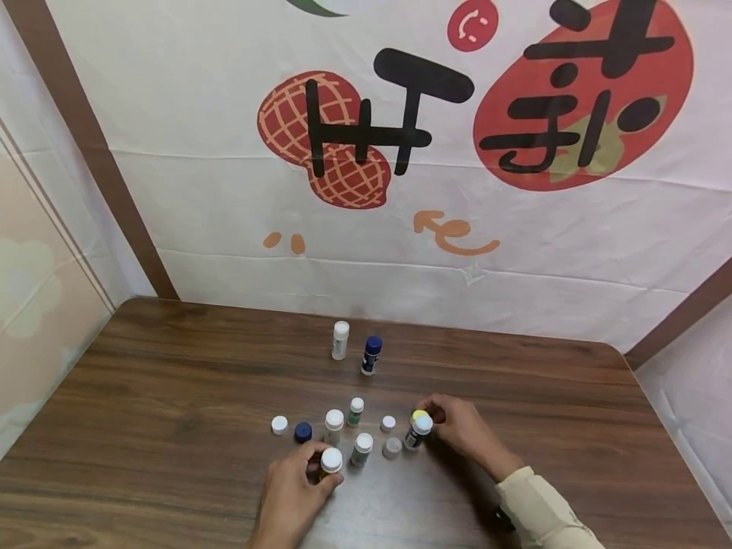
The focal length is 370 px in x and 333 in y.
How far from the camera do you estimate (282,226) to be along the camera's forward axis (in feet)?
1.880

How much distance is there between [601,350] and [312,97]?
745 mm

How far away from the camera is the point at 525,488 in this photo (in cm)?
42.8

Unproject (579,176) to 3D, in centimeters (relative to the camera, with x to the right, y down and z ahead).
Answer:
(29.1, -15.0, 52.4)

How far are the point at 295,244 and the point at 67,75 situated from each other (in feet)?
1.203

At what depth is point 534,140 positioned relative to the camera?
0.482 metres

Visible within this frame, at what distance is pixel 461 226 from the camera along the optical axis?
582 millimetres

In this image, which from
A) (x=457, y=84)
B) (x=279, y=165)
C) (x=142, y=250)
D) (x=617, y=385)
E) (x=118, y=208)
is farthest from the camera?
(x=617, y=385)

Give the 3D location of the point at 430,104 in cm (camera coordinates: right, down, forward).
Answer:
(7.7, -22.8, 44.8)

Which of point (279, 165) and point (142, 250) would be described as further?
point (142, 250)

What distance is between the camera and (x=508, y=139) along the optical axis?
482mm

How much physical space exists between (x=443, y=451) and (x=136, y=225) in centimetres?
62.5

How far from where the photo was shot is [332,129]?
46.3cm

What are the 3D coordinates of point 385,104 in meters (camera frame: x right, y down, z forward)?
(0.023, -0.227, 0.443)

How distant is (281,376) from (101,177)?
17.53 inches

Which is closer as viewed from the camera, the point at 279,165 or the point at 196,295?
the point at 279,165

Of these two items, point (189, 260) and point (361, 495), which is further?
point (189, 260)

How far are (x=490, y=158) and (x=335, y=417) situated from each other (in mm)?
439

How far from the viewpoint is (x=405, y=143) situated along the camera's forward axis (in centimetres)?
48.5

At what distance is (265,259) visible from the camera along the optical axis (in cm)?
62.4

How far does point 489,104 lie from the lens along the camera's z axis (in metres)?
0.449

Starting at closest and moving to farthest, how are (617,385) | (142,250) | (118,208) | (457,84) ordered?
(457,84)
(118,208)
(142,250)
(617,385)

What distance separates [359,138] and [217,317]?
18.75 inches
